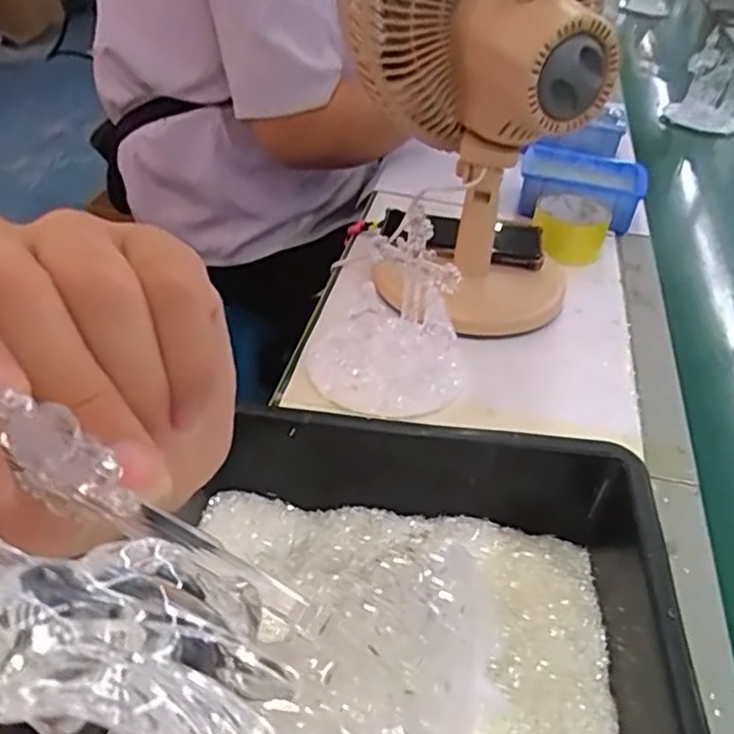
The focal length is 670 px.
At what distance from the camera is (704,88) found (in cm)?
121.3

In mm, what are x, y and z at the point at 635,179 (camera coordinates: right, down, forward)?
(328, -221, 839)

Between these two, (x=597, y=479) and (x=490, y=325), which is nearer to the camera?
(x=597, y=479)

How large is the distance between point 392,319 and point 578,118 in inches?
8.69

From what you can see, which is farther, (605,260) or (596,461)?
(605,260)

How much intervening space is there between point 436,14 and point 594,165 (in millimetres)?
361

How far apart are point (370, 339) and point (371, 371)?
0.045 m

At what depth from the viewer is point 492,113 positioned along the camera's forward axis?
561 mm

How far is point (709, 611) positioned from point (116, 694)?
16.06 inches

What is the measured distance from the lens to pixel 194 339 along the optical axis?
17.5cm

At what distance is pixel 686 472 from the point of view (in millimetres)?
501

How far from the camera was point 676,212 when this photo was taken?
1.441 m

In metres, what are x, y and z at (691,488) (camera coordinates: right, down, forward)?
(0.249, 0.093, 0.489)

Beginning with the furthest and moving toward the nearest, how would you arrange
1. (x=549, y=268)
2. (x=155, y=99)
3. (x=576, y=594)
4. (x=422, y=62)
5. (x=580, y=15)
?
1. (x=155, y=99)
2. (x=549, y=268)
3. (x=422, y=62)
4. (x=580, y=15)
5. (x=576, y=594)

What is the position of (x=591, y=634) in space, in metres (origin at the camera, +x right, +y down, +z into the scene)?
(0.127, 0.151, 0.352)

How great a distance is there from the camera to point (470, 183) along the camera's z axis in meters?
0.604

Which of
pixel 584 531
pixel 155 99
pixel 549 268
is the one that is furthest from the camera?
pixel 155 99

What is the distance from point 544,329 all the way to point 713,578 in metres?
0.292

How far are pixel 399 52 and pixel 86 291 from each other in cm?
49.9

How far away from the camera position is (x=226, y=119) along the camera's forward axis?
92.9 cm

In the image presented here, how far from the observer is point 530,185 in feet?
2.716

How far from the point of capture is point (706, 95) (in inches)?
47.45

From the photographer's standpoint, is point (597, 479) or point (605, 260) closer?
point (597, 479)
